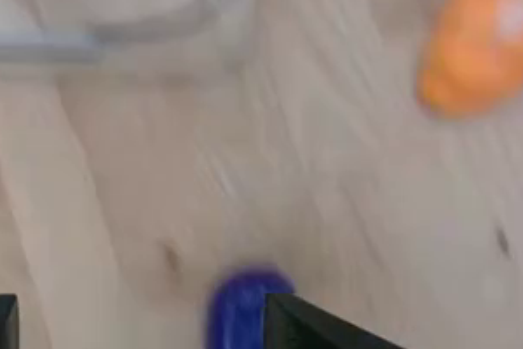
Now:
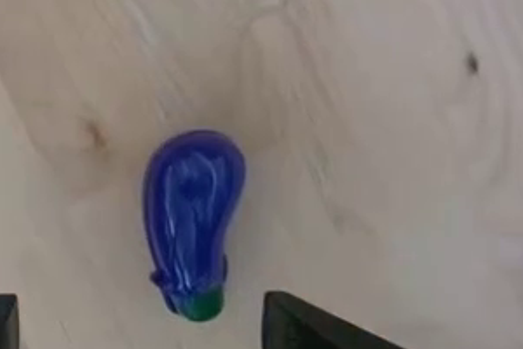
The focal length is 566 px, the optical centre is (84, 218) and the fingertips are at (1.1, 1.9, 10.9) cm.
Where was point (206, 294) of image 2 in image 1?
out of view
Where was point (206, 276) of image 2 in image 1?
out of view
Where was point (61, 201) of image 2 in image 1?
[134, 311]
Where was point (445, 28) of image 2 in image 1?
[479, 209]
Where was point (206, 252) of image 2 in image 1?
out of view
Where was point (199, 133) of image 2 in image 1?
[261, 270]
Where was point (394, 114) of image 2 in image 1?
[435, 276]
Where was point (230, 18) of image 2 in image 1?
[296, 181]
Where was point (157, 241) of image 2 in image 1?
out of view
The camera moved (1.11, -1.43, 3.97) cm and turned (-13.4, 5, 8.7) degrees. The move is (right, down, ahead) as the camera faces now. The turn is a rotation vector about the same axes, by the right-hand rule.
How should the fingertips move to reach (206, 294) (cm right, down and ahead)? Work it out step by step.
Match in image 1: out of view, so can't triangulate
Depth ≈ 20.7 cm
Right of the camera = (x - centre x) * depth / focal length = (206 - 84) * 20.7 / 566 = 4.5 cm
Down from the camera = (y - centre y) * depth / focal length = (294 - 218) * 20.7 / 566 = 2.8 cm
Offset = (right, down, depth) - fingertips = (4.5, 2.8, 20.7) - (1.1, 1.9, 10.9) = (3.4, 0.9, 9.8) cm
If I closed now, would that point be between the fingertips? no
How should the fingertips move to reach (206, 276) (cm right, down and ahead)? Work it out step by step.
Match in image 1: out of view, so can't triangulate
Depth ≈ 20.3 cm
Right of the camera = (x - centre x) * depth / focal length = (206 - 84) * 20.3 / 566 = 4.4 cm
Down from the camera = (y - centre y) * depth / focal length = (276 - 218) * 20.3 / 566 = 2.1 cm
Offset = (right, down, depth) - fingertips = (4.4, 2.1, 20.3) - (1.1, 1.9, 10.9) = (3.3, 0.2, 9.4) cm
If I closed now, would that point be between the fingertips? no
